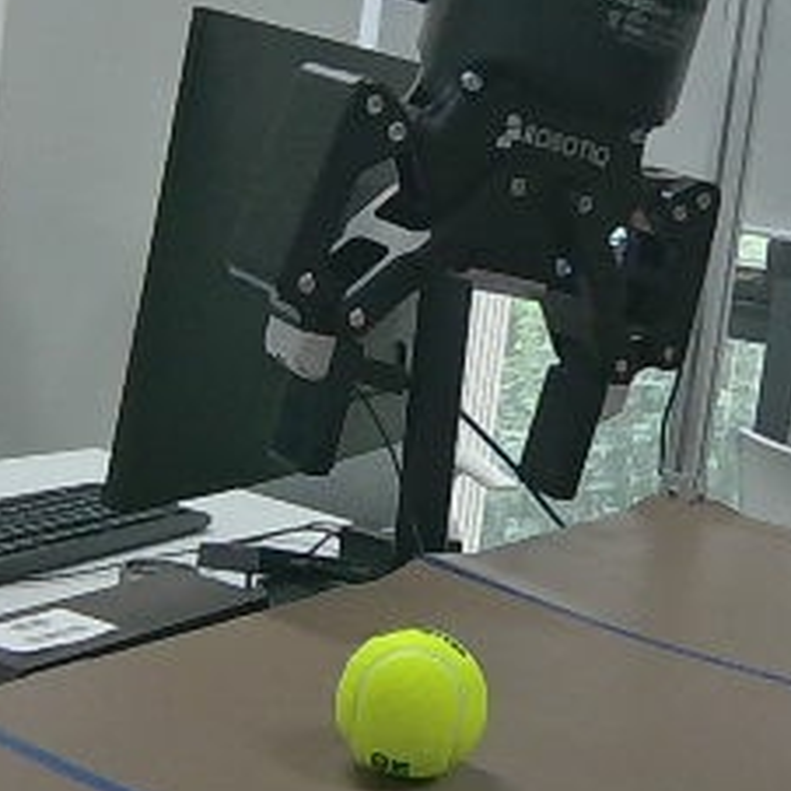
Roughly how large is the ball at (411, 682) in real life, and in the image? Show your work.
True size ≈ 6.6 cm
Endpoints: (411, 628), (411, 778)
Apparent size = 778 - 628 = 150 px
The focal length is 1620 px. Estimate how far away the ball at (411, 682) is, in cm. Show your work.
Depth = focal length × true size / apparent size = 1620 × 6.6 / 150 = 71.3 cm
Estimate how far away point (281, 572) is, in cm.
121.2
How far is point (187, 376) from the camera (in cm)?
103.4
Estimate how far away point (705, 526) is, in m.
1.308
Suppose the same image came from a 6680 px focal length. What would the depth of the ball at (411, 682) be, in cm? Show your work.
Depth = focal length × true size / apparent size = 6680 × 6.6 / 150 = 293.9 cm
